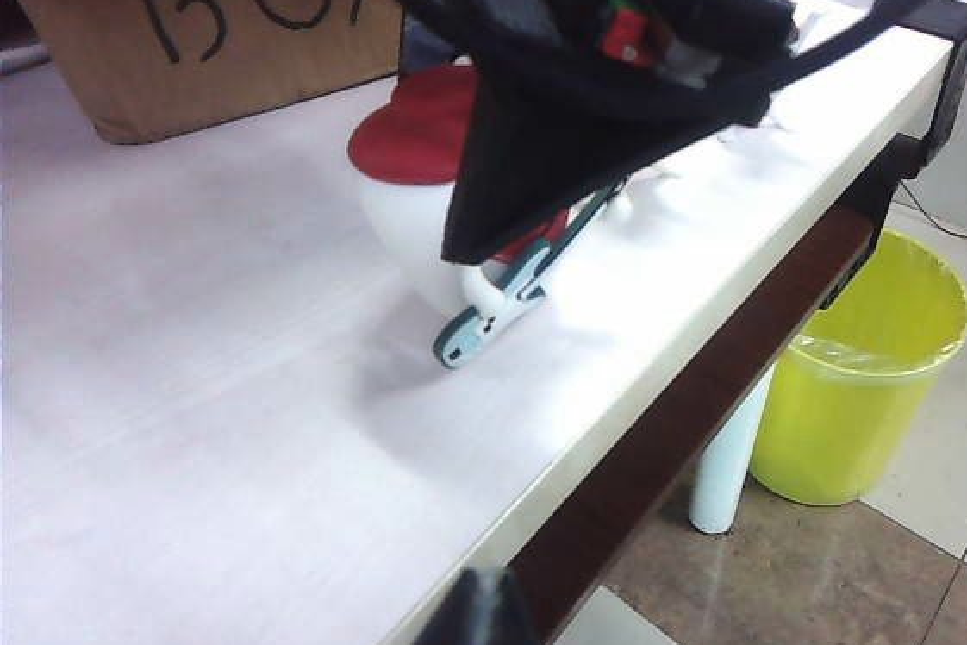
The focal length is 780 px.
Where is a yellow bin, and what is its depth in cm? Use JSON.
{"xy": [854, 366], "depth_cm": 86.6}
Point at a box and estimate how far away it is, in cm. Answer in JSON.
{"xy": [190, 7], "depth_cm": 31.4}
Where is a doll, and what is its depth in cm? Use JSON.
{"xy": [404, 202], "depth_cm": 21.1}
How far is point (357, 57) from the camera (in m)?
0.360
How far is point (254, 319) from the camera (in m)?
0.257
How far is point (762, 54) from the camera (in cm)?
13.0
